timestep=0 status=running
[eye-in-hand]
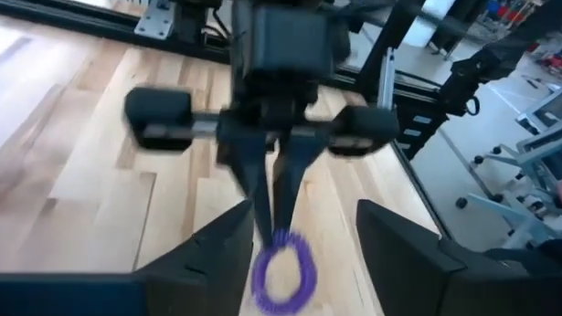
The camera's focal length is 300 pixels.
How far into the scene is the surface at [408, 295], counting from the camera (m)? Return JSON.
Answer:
{"answer_m": 0.073}
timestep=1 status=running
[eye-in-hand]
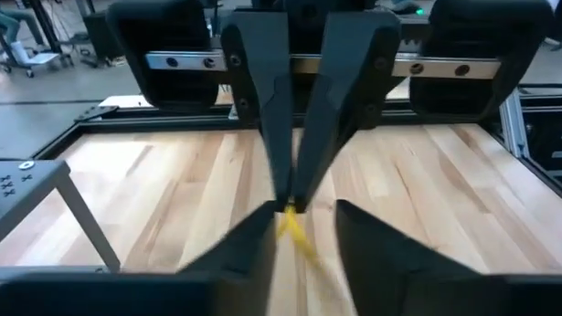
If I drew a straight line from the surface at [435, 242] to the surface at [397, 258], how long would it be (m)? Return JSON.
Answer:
{"answer_m": 0.292}
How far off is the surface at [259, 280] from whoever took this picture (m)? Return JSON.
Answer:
{"answer_m": 0.069}
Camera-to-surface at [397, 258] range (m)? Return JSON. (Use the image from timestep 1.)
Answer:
{"answer_m": 0.064}
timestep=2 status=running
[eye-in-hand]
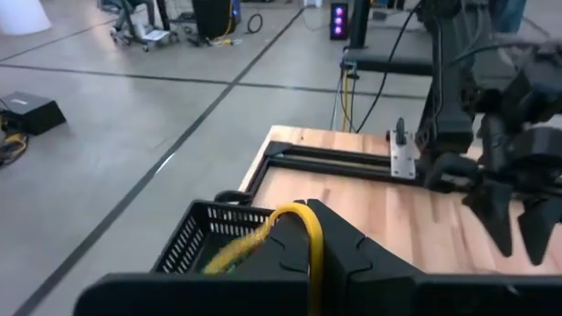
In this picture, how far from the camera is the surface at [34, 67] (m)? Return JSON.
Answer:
{"answer_m": 3.695}
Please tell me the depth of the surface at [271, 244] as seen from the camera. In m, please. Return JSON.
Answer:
{"answer_m": 0.071}
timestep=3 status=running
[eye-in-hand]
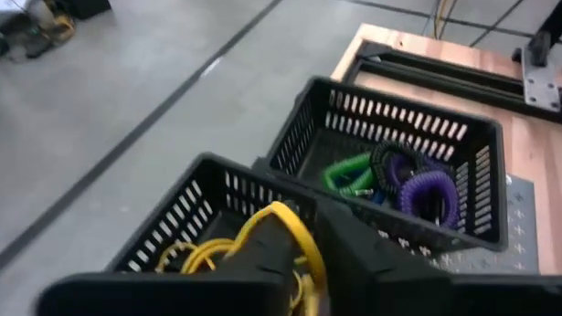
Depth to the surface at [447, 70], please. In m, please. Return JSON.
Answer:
{"answer_m": 0.556}
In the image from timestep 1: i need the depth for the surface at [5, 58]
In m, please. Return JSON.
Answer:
{"answer_m": 3.593}
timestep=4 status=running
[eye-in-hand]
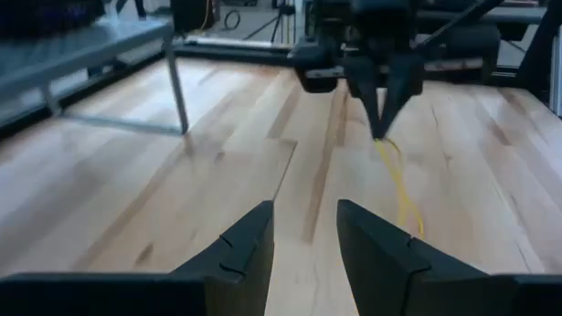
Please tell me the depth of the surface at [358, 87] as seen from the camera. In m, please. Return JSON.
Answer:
{"answer_m": 0.292}
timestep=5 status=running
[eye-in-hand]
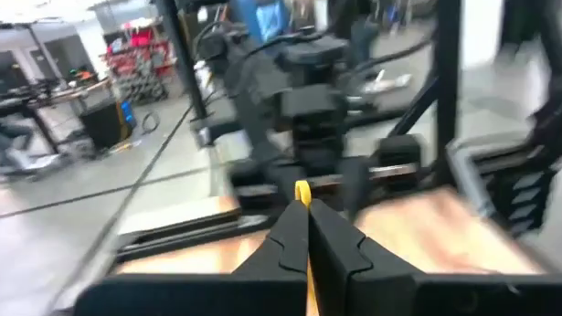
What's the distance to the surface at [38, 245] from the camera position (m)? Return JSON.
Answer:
{"answer_m": 2.324}
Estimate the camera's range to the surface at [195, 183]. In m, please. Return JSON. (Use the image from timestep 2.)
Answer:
{"answer_m": 1.918}
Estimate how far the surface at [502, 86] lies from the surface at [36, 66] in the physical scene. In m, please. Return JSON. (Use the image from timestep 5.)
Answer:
{"answer_m": 6.039}
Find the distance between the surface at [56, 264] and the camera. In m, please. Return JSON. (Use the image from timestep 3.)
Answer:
{"answer_m": 1.152}
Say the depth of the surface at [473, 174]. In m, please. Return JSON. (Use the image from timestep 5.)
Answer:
{"answer_m": 0.560}
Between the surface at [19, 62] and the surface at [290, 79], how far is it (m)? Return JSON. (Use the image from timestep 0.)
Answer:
{"answer_m": 0.406}
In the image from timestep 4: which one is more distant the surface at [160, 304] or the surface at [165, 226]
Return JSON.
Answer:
{"answer": "surface at [165, 226]"}
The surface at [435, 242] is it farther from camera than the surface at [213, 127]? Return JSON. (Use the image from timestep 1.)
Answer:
{"answer": false}
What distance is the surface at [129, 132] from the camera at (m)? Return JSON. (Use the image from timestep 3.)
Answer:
{"answer_m": 1.605}
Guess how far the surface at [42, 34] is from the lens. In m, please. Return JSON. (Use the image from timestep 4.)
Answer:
{"answer_m": 0.254}
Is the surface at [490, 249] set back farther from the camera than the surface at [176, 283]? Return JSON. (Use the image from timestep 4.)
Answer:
{"answer": true}
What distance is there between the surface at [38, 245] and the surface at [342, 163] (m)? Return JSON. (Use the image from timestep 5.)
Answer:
{"answer_m": 2.933}
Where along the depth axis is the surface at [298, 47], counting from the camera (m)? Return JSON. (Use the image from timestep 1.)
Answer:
{"answer_m": 0.143}
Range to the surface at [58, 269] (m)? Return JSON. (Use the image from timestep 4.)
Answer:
{"answer_m": 0.220}
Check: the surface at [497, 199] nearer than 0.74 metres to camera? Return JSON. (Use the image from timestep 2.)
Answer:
{"answer": true}
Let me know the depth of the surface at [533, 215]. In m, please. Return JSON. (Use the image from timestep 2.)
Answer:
{"answer_m": 0.334}
